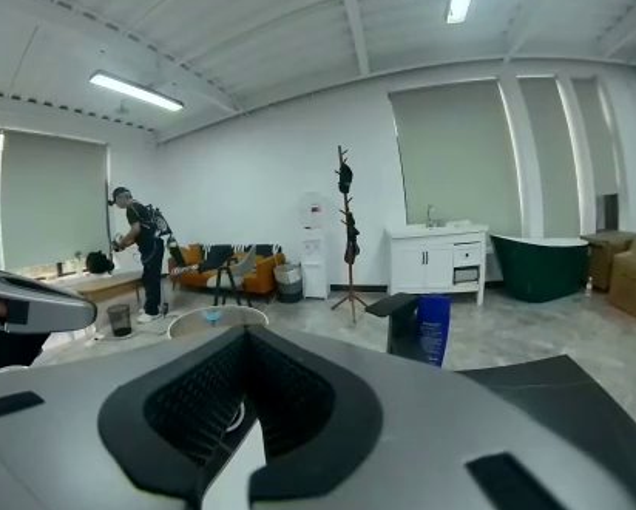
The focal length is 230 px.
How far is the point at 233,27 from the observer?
4.370ft

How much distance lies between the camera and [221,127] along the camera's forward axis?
115.30 inches

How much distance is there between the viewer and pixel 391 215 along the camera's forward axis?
2761 mm

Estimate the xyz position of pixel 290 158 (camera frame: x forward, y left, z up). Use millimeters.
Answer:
(2837, 313, 1238)

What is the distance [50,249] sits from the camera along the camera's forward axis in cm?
178.4

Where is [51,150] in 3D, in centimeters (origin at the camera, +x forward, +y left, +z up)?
(154.3, 337.1, 122.3)

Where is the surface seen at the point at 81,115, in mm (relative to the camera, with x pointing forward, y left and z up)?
(1738, 3169, 1839)

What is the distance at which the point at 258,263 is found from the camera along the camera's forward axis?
261.1 centimetres

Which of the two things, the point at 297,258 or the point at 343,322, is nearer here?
the point at 343,322

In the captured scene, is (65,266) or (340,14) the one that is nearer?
(340,14)

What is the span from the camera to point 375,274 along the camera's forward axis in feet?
9.558

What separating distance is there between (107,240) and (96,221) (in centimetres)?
34.1

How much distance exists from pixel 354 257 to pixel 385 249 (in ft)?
2.155

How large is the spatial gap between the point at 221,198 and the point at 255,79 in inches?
68.58

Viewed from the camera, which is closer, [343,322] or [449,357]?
[449,357]

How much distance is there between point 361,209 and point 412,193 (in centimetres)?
62.6

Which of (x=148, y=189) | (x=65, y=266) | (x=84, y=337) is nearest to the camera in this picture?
(x=84, y=337)

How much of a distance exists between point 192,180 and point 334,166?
7.364 ft

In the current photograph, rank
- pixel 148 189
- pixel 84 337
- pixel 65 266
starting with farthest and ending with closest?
pixel 148 189 > pixel 65 266 > pixel 84 337

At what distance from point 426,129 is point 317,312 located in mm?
2432

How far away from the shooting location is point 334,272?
3014mm

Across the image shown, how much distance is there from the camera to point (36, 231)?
156.8 cm

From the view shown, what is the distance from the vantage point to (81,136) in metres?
1.852
